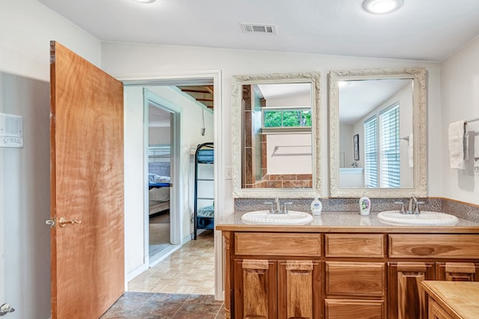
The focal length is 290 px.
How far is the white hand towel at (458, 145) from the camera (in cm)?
198.2
